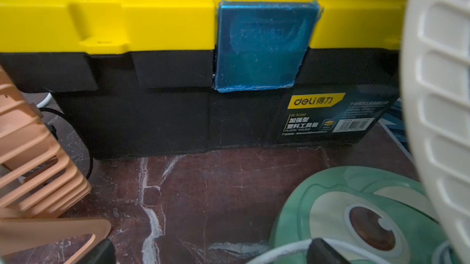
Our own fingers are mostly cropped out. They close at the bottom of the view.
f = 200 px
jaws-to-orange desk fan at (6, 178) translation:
left by 0.11 metres, up by 0.02 metres and forward by 0.02 metres
